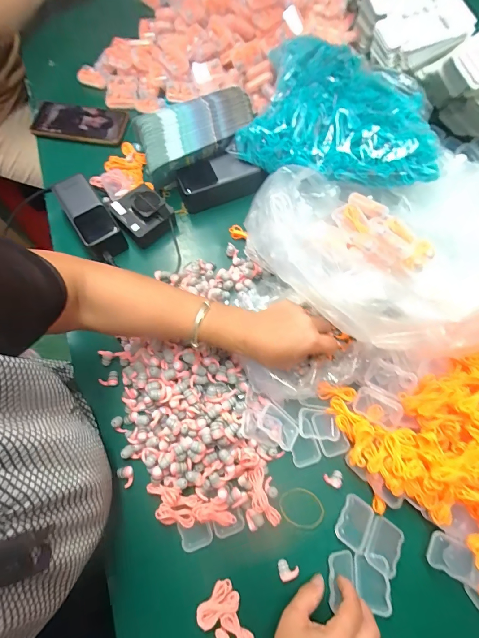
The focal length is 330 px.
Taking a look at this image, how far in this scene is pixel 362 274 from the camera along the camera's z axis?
36.9cm

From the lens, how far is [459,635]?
1.217 ft

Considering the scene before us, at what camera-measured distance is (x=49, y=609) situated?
0.870 feet

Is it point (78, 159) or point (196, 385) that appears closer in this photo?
point (196, 385)

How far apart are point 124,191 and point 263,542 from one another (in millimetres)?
545

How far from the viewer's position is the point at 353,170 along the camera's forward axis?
0.463 meters

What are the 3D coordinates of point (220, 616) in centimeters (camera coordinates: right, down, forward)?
(-2.1, 32.3, 35.8)

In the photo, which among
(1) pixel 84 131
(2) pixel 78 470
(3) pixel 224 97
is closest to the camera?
(2) pixel 78 470

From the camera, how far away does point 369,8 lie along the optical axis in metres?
0.621

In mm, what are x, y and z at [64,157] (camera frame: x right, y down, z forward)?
(-328, -302, 618)

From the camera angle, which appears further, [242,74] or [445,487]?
[242,74]

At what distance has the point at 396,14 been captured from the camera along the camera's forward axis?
575mm

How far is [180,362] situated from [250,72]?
522mm

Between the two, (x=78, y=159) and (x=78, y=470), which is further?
(x=78, y=159)

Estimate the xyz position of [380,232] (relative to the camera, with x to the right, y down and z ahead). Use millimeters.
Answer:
(170, -104, 396)

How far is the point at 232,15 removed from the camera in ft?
1.850

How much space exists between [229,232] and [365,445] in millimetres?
356

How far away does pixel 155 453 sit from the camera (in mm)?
401

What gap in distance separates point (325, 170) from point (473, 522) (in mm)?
479

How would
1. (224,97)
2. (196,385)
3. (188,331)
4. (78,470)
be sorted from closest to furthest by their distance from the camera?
(78,470), (188,331), (196,385), (224,97)

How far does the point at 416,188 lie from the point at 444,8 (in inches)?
16.20

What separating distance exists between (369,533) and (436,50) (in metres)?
0.759

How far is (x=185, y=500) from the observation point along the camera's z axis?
1.288 ft
